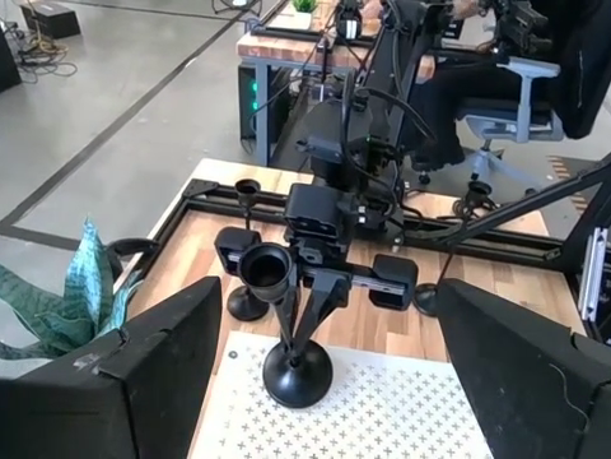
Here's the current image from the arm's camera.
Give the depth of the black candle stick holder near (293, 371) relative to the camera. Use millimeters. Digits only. 393
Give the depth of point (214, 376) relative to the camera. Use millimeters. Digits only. 432
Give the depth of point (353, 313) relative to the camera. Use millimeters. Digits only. 670
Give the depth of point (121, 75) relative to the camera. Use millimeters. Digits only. 3415
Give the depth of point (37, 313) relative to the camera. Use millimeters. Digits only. 421
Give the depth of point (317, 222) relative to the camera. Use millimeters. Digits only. 348
